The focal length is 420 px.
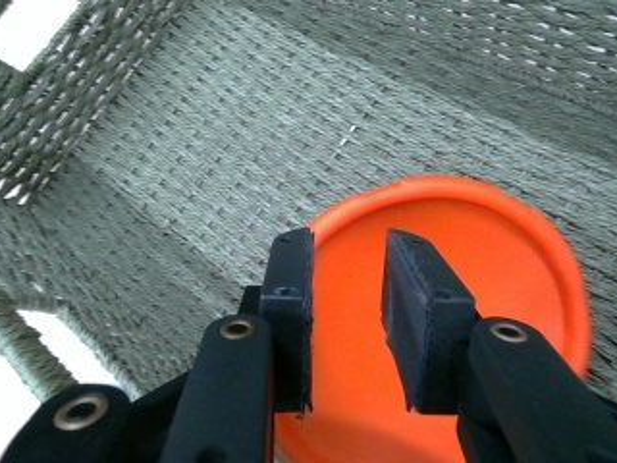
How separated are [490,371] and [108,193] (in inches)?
11.96

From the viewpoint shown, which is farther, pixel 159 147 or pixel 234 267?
pixel 159 147

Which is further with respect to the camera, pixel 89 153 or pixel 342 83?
pixel 89 153

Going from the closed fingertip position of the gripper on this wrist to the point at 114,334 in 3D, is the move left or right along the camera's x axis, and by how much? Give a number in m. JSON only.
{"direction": "left", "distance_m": 0.111}

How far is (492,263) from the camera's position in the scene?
172 millimetres

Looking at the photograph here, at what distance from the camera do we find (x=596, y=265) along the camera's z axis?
0.208 meters

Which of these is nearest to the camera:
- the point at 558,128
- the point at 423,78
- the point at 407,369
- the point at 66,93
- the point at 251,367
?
the point at 251,367

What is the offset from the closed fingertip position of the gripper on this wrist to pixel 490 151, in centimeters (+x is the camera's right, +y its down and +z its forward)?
(9.5, -5.2, 12.5)

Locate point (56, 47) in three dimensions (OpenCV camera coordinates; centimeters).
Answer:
(-16.6, -12.2, 27.3)

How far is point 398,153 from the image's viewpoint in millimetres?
253

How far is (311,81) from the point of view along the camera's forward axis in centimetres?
28.4

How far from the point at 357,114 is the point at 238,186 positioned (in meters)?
0.091

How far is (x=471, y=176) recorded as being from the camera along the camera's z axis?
0.779 feet

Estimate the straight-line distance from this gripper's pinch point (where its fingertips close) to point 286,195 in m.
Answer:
0.158

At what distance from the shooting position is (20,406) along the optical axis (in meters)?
0.287

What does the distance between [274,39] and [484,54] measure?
145 mm

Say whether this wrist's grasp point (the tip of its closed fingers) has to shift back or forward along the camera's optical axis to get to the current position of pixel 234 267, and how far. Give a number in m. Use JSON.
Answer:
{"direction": "forward", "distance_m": 0.150}

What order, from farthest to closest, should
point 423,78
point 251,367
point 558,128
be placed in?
point 423,78
point 558,128
point 251,367

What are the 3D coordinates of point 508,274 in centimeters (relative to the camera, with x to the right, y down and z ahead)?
(8.2, 1.8, 17.2)

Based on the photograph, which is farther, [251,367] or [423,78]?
[423,78]

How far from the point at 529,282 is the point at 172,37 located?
31.0cm

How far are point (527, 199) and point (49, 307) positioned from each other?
0.251 m

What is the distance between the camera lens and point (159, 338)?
257 millimetres

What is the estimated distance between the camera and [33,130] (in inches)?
11.46

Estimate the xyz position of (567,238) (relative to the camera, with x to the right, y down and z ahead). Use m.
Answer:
(0.133, 0.003, 0.215)

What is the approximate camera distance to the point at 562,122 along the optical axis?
0.753 feet

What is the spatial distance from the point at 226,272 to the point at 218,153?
0.085 metres
